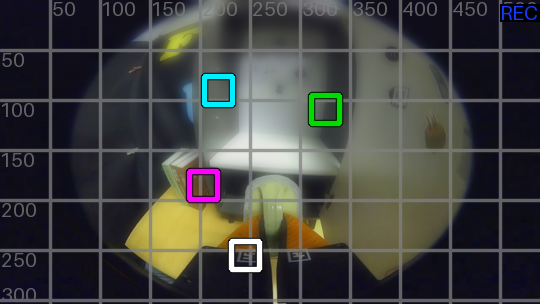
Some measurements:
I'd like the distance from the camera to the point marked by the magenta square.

Around 0.513 m

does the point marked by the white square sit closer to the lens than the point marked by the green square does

Yes

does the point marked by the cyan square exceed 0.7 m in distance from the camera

No

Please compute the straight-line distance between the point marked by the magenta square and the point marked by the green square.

Around 0.612 m

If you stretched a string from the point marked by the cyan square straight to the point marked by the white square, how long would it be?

Around 0.406 m

